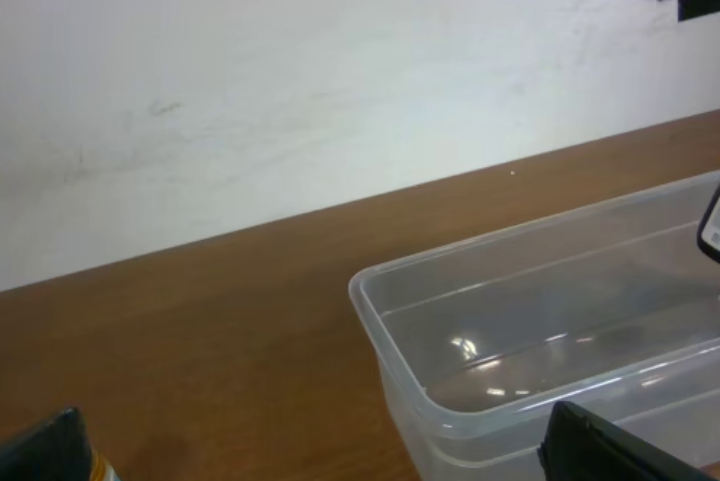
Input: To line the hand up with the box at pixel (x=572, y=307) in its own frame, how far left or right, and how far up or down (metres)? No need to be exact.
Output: 0.18m to the right, then 0.11m down
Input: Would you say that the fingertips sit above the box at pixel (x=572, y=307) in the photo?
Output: no
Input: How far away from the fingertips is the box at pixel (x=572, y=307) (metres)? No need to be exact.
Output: 0.30m
